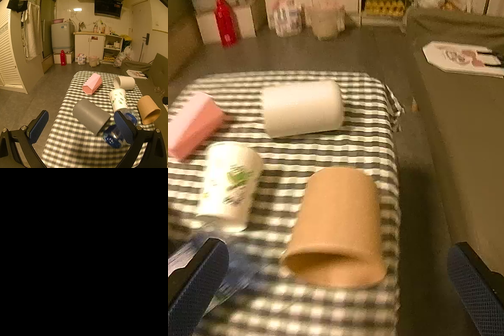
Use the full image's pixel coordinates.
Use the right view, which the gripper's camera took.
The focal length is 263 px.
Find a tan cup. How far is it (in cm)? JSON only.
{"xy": [337, 227], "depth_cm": 18.9}
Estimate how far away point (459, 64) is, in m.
0.85
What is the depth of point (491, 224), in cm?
49.0
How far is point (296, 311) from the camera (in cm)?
21.8
